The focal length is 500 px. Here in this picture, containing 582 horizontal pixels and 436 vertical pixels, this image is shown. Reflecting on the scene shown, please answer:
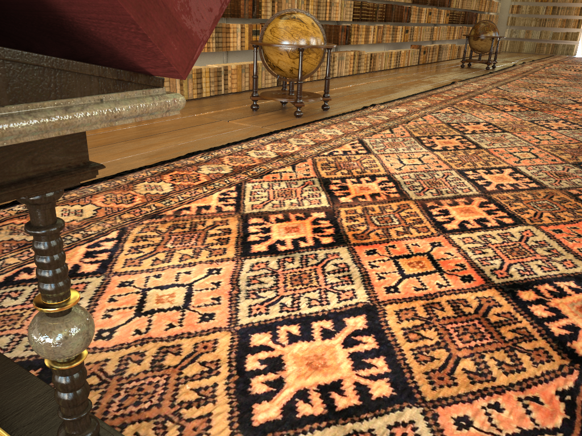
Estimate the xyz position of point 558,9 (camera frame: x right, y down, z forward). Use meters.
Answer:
(13.01, -10.63, 24.47)

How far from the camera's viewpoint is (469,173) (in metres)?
4.82

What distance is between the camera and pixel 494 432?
1775 mm

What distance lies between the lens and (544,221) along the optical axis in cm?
371

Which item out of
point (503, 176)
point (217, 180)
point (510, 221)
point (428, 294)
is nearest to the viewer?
point (428, 294)

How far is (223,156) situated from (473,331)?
327cm

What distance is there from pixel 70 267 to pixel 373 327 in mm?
1676

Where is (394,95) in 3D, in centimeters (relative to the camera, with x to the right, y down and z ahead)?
(200, -258, 975)

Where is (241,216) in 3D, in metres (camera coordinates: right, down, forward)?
(-0.35, -0.09, 3.58)

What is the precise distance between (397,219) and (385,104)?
5.36 metres

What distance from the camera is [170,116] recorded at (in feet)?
22.8

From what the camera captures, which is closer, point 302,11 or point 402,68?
point 302,11

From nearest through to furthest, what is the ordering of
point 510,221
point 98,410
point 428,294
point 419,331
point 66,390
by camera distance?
point 66,390 → point 98,410 → point 419,331 → point 428,294 → point 510,221

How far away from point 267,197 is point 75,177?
2.87m

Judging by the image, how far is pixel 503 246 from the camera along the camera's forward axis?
10.7 feet

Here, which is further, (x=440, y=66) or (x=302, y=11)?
(x=440, y=66)

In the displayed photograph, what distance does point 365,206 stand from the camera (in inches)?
152

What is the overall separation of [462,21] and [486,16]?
3.66m

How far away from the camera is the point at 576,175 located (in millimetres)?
4879

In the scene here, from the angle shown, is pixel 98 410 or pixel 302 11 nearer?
pixel 98 410

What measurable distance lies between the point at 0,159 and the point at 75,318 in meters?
0.45

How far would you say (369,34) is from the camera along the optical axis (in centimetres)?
1382

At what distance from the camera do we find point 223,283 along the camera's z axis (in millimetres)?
2689
